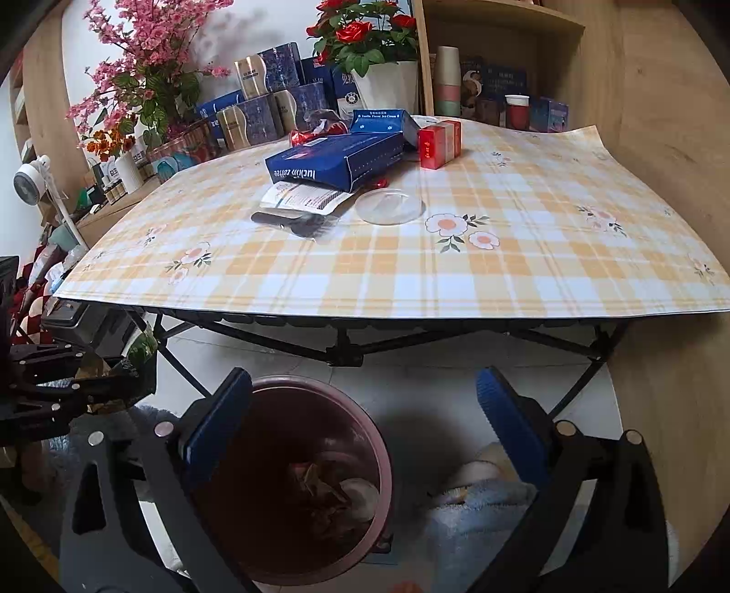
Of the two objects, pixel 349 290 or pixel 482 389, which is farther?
pixel 349 290

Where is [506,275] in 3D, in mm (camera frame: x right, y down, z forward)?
(104, -13, 189)

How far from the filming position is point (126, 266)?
296mm

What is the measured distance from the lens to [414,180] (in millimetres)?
322

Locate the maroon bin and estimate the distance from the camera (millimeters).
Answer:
(383, 461), 243 millimeters

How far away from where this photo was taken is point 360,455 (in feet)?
1.273

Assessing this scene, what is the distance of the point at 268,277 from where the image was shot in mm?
221

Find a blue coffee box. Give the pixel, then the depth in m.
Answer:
(336, 162), 0.268 m

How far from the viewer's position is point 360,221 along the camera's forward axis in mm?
265

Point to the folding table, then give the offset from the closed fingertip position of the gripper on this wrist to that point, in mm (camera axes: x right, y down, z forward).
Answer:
(525, 256), offset (129, -66, 73)

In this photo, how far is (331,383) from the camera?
0.690 metres

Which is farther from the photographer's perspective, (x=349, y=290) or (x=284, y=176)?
(x=284, y=176)

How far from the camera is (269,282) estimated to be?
0.712 feet

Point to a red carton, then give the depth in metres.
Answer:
(439, 143), 0.326 metres

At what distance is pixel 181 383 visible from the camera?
720mm

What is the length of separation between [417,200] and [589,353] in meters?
0.326

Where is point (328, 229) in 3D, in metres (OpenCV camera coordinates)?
(-0.036, -0.060, 0.262)

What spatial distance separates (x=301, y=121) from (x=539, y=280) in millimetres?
900

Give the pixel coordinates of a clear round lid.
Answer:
(390, 206)

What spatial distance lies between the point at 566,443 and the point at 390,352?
694mm

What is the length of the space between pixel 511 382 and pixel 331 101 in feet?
3.239

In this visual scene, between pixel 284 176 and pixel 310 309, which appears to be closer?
pixel 310 309
